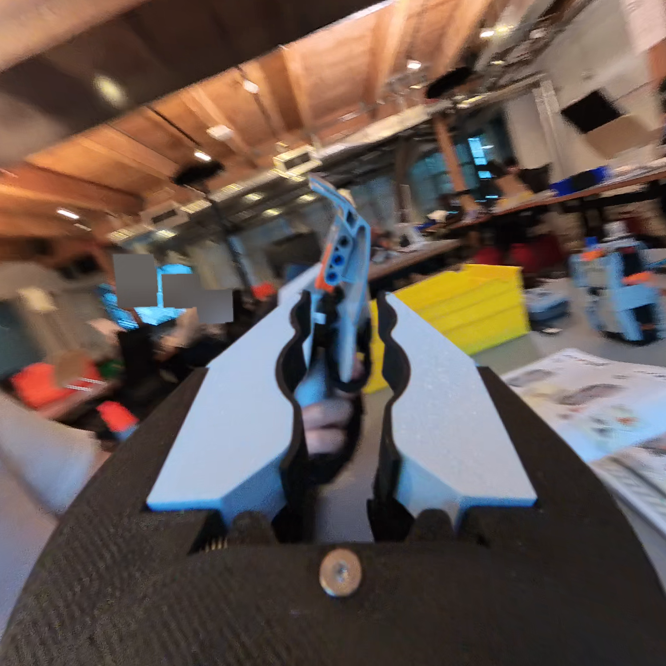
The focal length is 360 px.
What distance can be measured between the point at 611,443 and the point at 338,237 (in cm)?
26.9

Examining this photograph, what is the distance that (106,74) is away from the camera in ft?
8.473

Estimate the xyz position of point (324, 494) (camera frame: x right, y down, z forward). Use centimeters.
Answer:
(-0.7, 16.2, 36.5)

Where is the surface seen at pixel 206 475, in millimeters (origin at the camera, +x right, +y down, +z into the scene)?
(-24, 27, 69)

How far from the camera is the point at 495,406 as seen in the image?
0.081 m

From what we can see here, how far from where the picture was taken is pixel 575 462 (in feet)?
0.223

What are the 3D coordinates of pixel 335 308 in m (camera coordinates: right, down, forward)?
(0.002, -0.015, 0.218)

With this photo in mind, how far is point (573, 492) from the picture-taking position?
0.063 meters

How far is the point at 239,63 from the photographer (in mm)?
2836

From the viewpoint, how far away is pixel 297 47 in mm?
4167

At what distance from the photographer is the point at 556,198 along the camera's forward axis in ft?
8.198

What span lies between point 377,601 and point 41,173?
647.0 cm

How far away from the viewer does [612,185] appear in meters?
1.959

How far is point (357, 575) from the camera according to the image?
5.2 cm

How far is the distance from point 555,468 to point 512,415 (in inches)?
0.54
